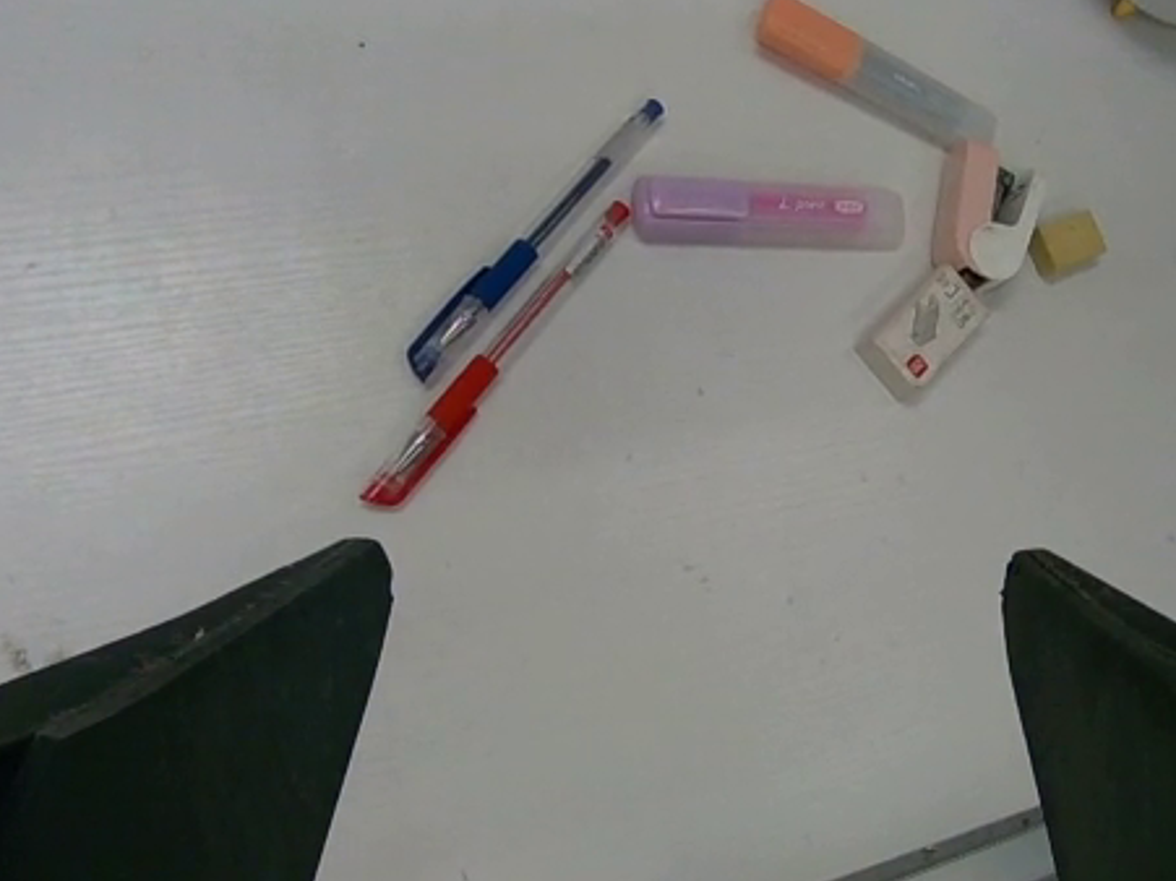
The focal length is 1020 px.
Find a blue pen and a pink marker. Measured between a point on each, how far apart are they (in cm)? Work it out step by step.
Blue pen: pixel (535, 243), depth: about 38.3 cm
Pink marker: pixel (765, 209), depth: about 40.7 cm
Gap in the image plane: about 8.9 cm
Depth gap = 40.7 - 38.3 = 2.4 cm
Straight-line distance = sqrt(gap in the image plane^2 + depth gap^2) = sqrt(8.9^2 + 2.4^2) = 9.2 cm
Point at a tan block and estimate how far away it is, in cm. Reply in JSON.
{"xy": [1065, 243], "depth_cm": 45.9}
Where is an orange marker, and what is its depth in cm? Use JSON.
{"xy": [874, 66], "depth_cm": 43.7}
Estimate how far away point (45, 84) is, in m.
0.338
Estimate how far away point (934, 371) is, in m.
0.420
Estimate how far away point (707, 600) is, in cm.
38.5
